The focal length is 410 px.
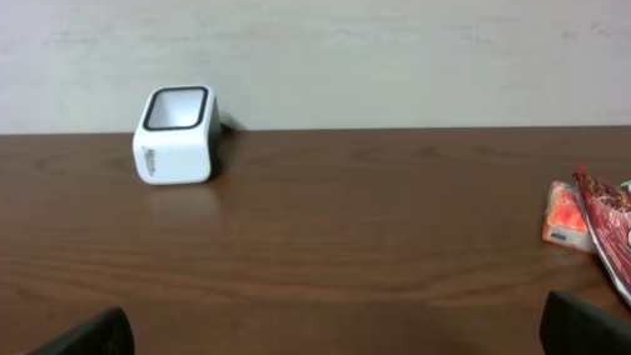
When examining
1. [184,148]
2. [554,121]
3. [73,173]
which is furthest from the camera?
[554,121]

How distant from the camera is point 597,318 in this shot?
7.4 centimetres

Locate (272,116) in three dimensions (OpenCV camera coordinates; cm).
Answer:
(-6.5, -9.1, 61.9)

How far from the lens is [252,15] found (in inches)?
21.52

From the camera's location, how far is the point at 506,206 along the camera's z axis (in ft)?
1.382

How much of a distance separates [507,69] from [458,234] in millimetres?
291

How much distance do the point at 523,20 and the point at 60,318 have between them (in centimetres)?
60.1

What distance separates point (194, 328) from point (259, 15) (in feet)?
1.334

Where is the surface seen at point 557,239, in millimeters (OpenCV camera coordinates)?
(220, 56, 359)

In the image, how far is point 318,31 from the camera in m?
0.549

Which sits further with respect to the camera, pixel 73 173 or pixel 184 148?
pixel 73 173

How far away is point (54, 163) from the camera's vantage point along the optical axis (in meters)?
0.576

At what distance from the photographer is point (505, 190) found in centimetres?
44.8

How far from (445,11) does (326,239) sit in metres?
0.341

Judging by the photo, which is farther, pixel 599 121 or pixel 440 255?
pixel 599 121

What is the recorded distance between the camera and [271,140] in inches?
23.60

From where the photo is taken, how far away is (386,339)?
0.288m

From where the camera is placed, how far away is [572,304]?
8.1cm

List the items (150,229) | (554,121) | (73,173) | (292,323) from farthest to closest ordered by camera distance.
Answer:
(554,121)
(73,173)
(150,229)
(292,323)

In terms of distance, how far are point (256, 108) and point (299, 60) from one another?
3.91 inches

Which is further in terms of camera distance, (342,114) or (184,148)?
(342,114)

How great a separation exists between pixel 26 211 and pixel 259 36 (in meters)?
0.355

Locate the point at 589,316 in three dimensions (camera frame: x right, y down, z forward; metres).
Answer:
(0.053, 0.027, 0.076)
